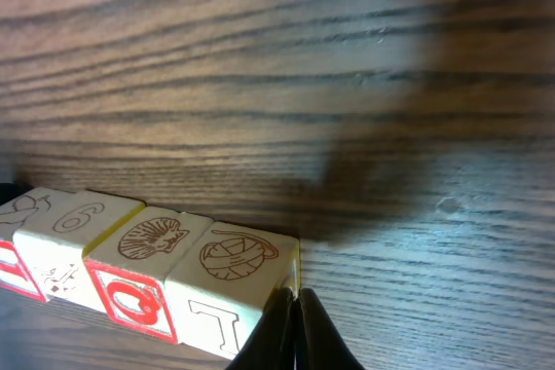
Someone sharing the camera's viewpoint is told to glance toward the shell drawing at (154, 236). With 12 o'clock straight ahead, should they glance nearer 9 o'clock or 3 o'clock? 9 o'clock
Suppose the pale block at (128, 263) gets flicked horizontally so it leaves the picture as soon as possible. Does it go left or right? left
